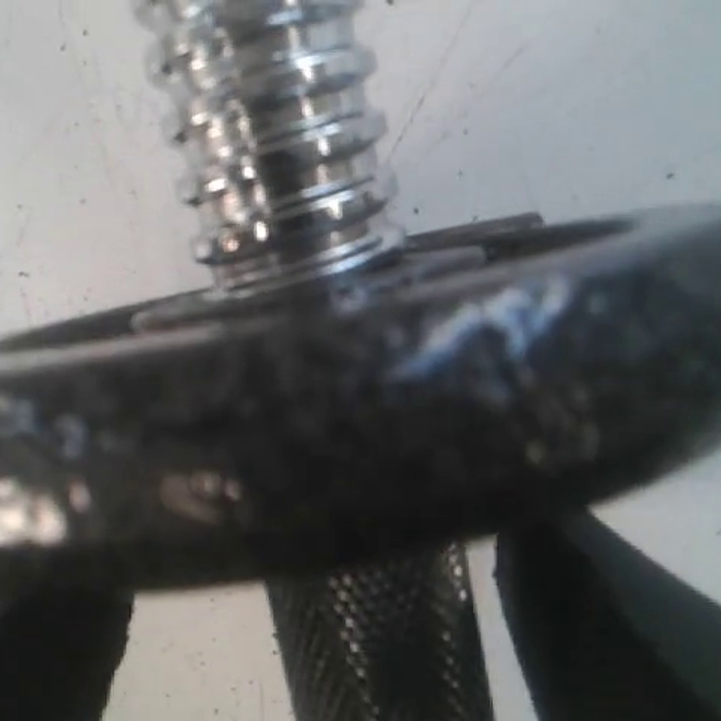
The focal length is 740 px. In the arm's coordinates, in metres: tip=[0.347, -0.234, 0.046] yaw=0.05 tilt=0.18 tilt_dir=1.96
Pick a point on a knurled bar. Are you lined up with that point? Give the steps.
Knurled bar: at (380, 639)
Where the gripper would land: (314, 524)
Offset right in the image ≈ 0.009 m
Offset up in the image ≈ 0.003 m
Image right, in the arm's axes = (cos(yaw), sin(yaw)) = (cos(0.05), sin(0.05)) = (0.999, 0.050)
Image up, in the arm's axes = (-sin(yaw), cos(yaw)) = (-0.050, 0.999)
Move = offset right · image right + offset up · image up = 0.009 · (0.999, 0.050) + 0.003 · (-0.050, 0.999) = (0.009, 0.003) m
Target = tip + move = (0.347, -0.234) + (0.009, 0.003) = (0.356, -0.231) m
Length of the move = √(0.009² + 0.003²) = 0.009 m
Lined up (within 0.02 m)? 0.009 < 0.02, so yes
